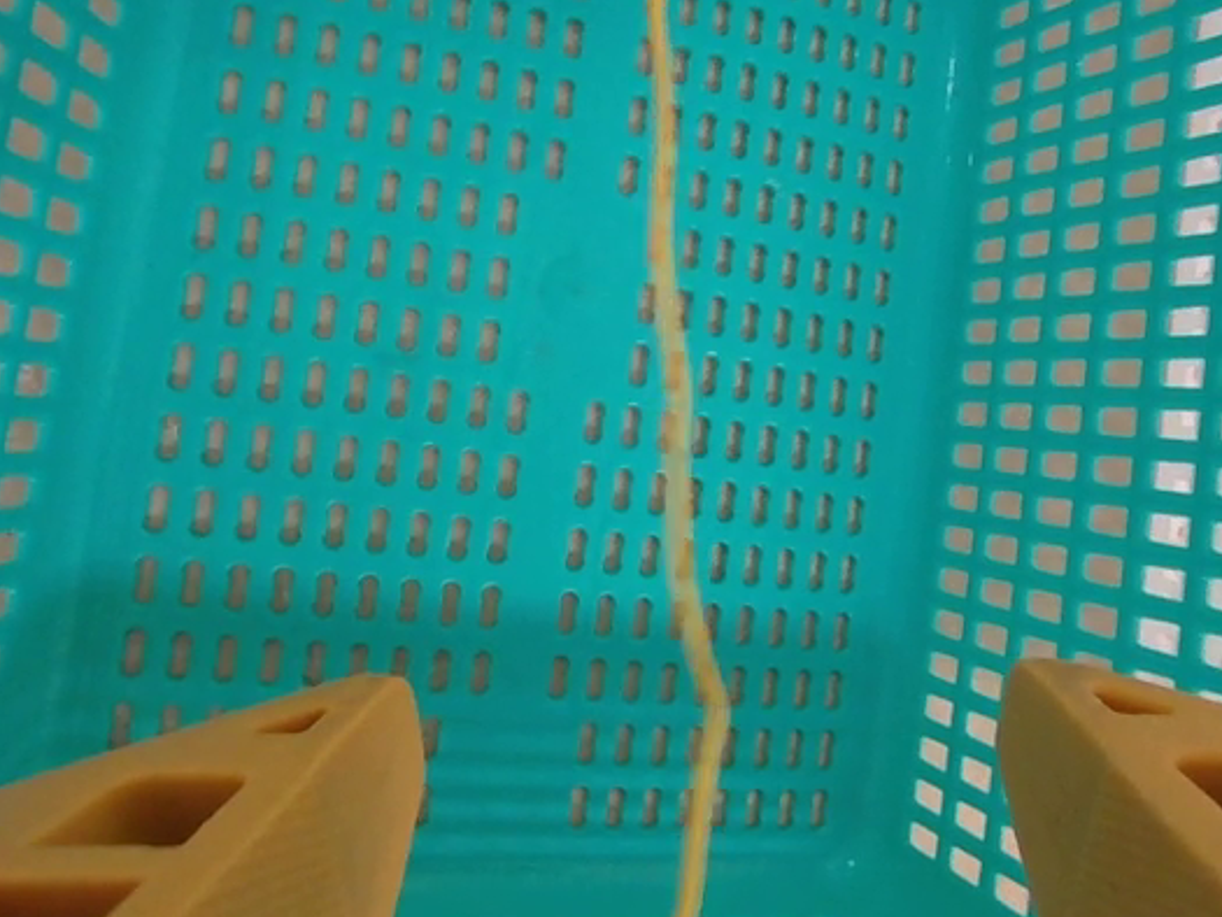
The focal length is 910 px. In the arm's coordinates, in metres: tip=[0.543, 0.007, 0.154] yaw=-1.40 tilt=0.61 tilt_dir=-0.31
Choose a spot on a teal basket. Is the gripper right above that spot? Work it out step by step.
Teal basket: pixel (1053, 180)
Spot straight below the gripper: (534, 560)
Gap right in the picture ~ 0.117 m
Gap up in the picture ~ 0.091 m
Picture right, in the arm's axes = (cos(yaw), sin(yaw)) = (cos(-1.40), sin(-1.40)) = (0.170, -0.985)
Picture up, in the arm's axes = (-sin(yaw), cos(yaw)) = (0.985, 0.170)
Move = gap right * picture right + gap up * picture up = 0.117 * (0.170, -0.985) + 0.091 * (0.985, 0.170) = (0.110, -0.100) m
New position = tip + move = (0.543, 0.007) + (0.110, -0.100) = (0.653, -0.093) m
Distance to move = sqrt(0.110**2 + (-0.100)**2) = 0.149 m
Lined up (within 0.02 m)? 0.149 >= 0.02, so no
